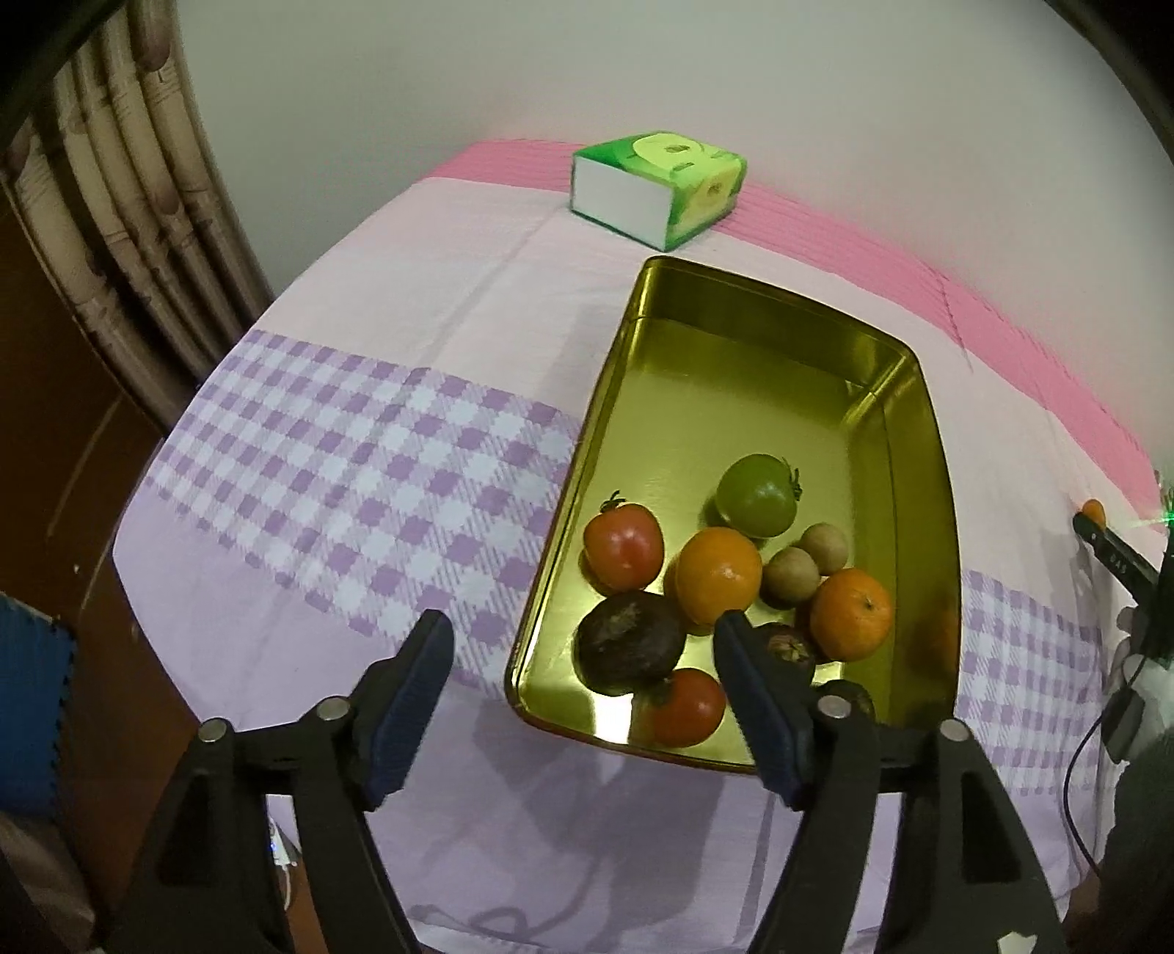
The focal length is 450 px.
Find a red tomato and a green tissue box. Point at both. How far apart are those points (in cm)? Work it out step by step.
Red tomato: pixel (624, 545), depth ≈ 17.0 cm
Green tissue box: pixel (659, 188), depth ≈ 26.2 cm
Difference across the image ≈ 24.1 cm
Depth difference = 26.2 - 17.0 = 9.2 cm
Distance = sqrt(difference across the image^2 + depth difference^2) = sqrt(24.1^2 + 9.2^2) = 25.8 cm
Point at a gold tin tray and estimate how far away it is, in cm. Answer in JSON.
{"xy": [742, 309], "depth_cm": 23.6}
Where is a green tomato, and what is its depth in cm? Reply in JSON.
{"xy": [758, 494], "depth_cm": 18.0}
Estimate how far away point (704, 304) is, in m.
0.24
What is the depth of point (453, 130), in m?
0.43
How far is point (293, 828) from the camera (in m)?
0.13
